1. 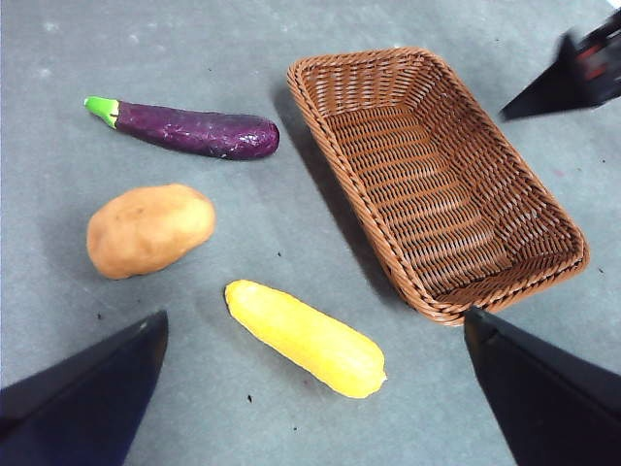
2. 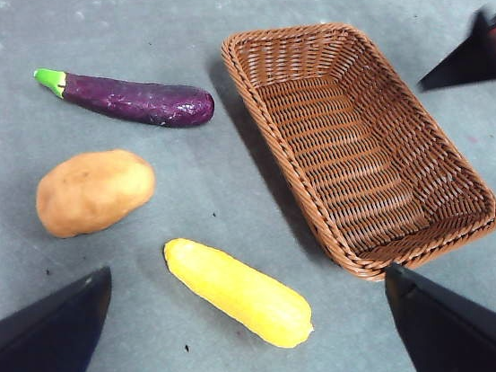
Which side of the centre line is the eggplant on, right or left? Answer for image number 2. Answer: Left.
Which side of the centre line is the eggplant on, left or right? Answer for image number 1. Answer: Left.
